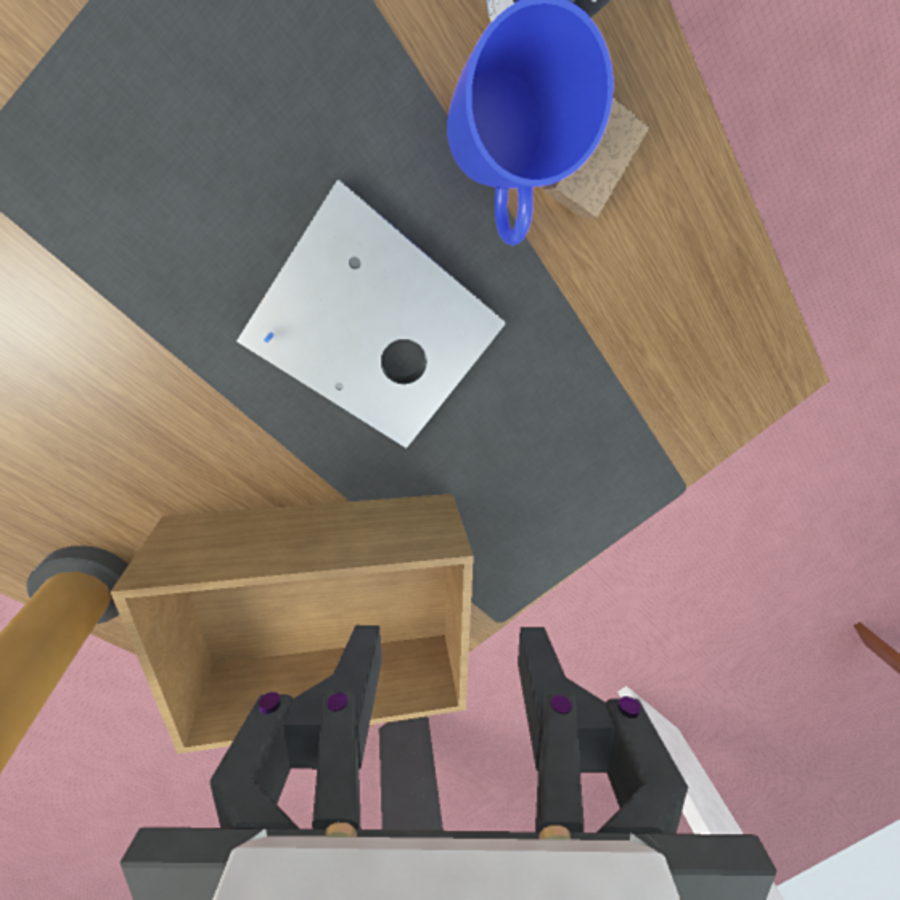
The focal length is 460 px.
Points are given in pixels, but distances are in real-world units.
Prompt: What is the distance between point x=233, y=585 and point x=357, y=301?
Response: Around 26.2 cm

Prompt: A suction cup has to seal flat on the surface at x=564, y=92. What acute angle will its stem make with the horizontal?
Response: Around 4°

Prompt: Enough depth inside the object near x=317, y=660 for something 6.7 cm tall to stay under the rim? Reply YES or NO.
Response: YES

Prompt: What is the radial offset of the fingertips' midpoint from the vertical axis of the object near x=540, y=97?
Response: Around 19.8 cm

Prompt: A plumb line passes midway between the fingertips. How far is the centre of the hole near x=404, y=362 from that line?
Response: Around 1.3 cm

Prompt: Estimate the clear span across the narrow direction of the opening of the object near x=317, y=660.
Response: Around 20.1 cm

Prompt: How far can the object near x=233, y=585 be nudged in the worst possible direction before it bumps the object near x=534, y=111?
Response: Around 25.9 cm

